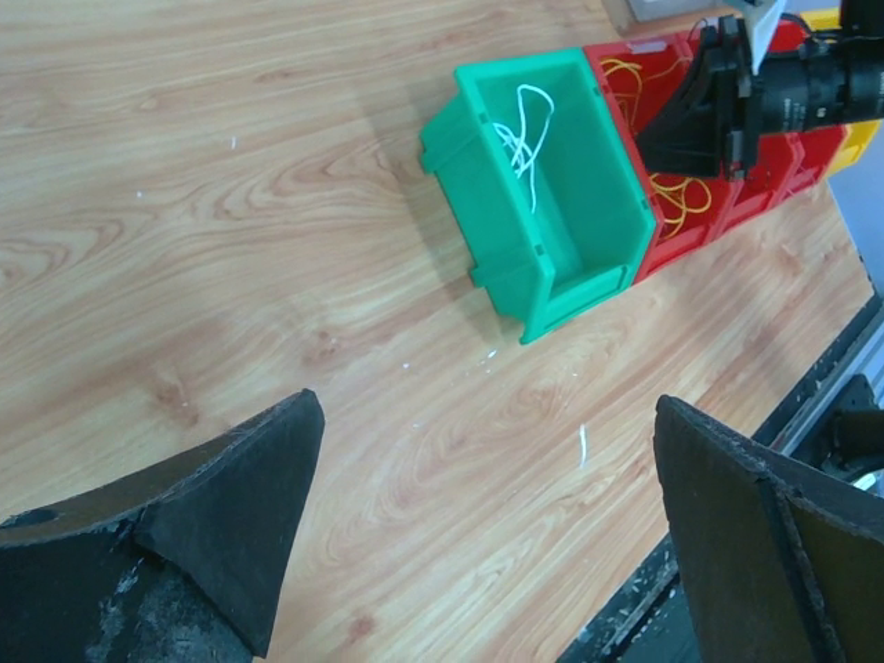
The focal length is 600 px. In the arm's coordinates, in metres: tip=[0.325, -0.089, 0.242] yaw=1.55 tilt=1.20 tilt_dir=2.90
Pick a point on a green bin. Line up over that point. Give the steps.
Green bin: at (567, 254)
Spot straight below the gripper: (281, 450)
Error right in the image ~ 0.213 m
Error up in the image ~ 0.167 m
Image right, in the arm's axes = (cos(yaw), sin(yaw)) = (cos(1.55), sin(1.55)) = (0.021, 1.000)
Image up, in the arm's axes = (-sin(yaw), cos(yaw)) = (-1.000, 0.021)
Move = error right * image right + error up * image up = 0.213 * (0.021, 1.000) + 0.167 * (-1.000, 0.021) = (-0.163, 0.217) m
Goal = tip + move = (0.325, -0.089) + (-0.163, 0.217) = (0.162, 0.128) m
Length of the move = sqrt((-0.163)**2 + 0.217**2) = 0.271 m
Already lined up (within 0.02 m)? 0.271 >= 0.02, so no
